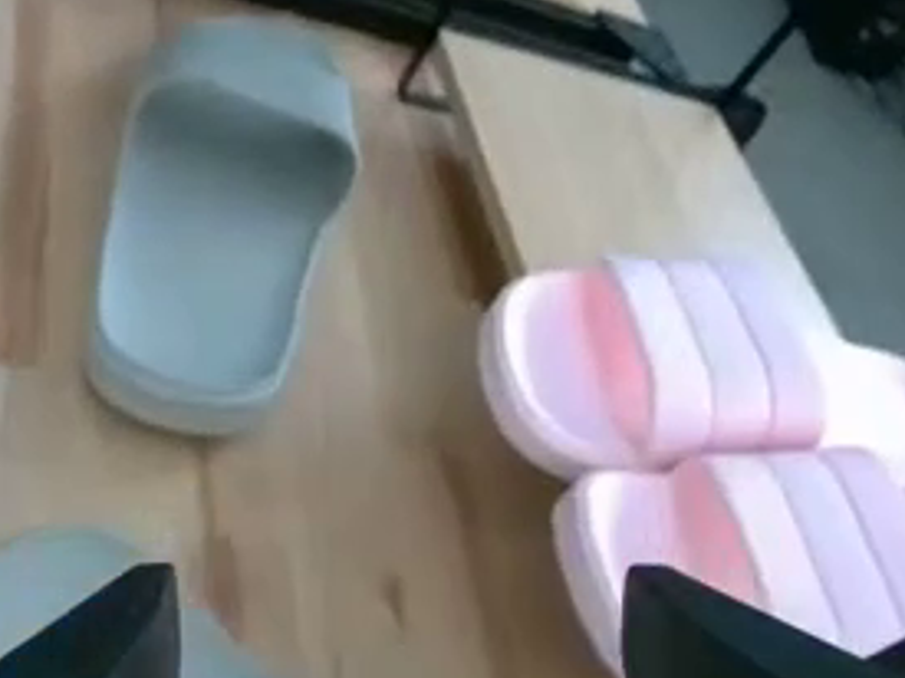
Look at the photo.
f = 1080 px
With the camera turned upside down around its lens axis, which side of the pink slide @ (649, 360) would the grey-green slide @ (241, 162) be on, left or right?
Right
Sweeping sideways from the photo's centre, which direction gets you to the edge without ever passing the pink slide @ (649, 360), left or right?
Left
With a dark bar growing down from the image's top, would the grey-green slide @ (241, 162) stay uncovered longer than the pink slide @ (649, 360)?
No
